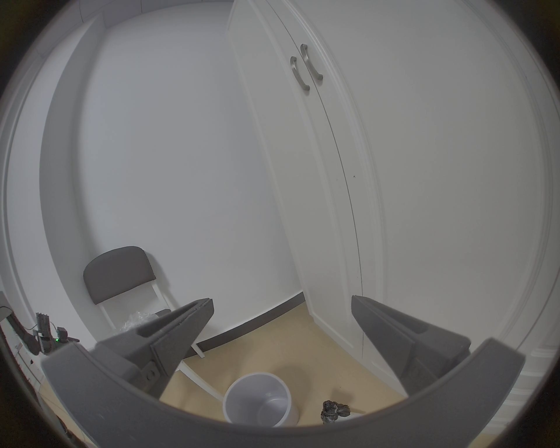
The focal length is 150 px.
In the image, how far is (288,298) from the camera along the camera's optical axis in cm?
96.9

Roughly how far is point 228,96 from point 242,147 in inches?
13.62

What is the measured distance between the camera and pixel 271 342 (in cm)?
75.5

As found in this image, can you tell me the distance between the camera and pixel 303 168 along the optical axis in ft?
1.323

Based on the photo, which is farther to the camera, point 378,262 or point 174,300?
point 174,300

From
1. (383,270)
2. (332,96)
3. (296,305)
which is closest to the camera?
(332,96)

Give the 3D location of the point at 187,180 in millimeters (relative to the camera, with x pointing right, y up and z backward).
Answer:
(-466, 224, -672)

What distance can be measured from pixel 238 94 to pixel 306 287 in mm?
1154

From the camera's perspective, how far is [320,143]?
0.310 metres

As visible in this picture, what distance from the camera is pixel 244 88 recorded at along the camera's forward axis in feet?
1.695

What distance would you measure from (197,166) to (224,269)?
1.852 feet

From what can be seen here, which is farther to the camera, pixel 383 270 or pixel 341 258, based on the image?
pixel 341 258

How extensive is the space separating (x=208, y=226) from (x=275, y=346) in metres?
0.772

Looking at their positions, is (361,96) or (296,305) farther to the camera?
(296,305)

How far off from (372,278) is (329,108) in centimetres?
38.2

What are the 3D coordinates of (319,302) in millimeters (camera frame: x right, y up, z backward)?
(181, -351, -629)

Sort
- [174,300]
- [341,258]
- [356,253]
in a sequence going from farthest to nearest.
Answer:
[174,300]
[341,258]
[356,253]

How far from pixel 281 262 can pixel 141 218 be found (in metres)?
0.824

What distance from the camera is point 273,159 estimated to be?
531 millimetres

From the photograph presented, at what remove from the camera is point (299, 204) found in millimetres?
492

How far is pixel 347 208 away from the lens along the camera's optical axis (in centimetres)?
31.5

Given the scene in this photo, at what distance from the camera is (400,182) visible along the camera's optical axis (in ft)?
0.633

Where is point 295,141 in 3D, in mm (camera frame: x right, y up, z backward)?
(43, 234, -385)
